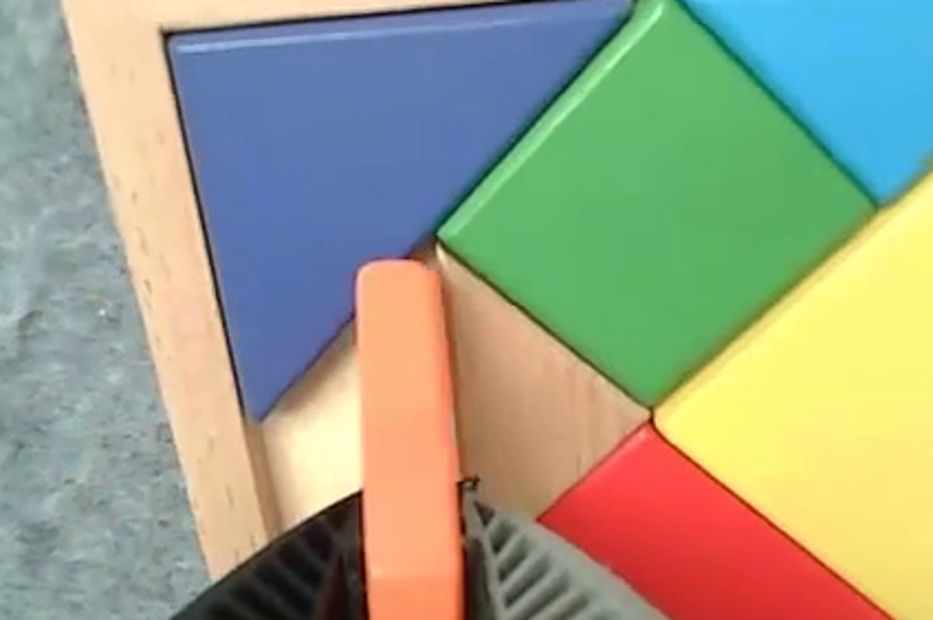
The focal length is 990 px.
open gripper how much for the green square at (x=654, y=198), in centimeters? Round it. 3 centimeters
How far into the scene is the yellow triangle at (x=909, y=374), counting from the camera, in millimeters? 120 millimeters
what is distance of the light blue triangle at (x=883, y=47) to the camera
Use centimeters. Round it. 10 centimeters
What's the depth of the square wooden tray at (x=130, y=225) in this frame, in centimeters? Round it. 11 centimeters
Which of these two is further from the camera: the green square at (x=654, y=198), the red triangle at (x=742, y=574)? the red triangle
